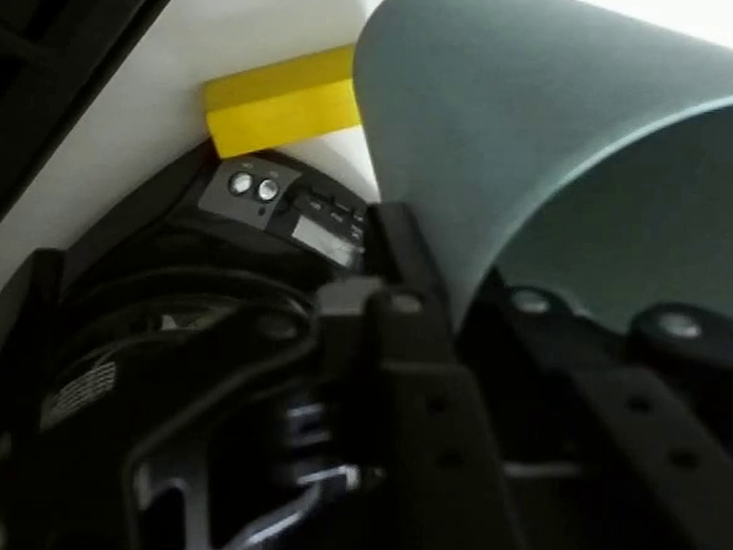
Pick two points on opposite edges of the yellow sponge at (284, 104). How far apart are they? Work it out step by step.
True size ≈ 3.6 cm
Edges: (274, 64), (294, 141)
Size in pixels = √((294 − 274)² + (141 − 64)²) = 80 px
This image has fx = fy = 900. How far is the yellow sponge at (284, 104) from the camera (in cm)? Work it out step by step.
Depth = focal length × true size / size in pixels = 900 × 3.6 / 80 = 40.5 cm
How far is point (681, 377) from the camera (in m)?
0.115
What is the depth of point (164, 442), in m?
0.098
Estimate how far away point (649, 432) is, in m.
0.092
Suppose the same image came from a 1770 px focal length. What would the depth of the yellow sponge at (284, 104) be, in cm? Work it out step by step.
Depth = focal length × true size / size in pixels = 1770 × 3.6 / 80 = 79.7 cm
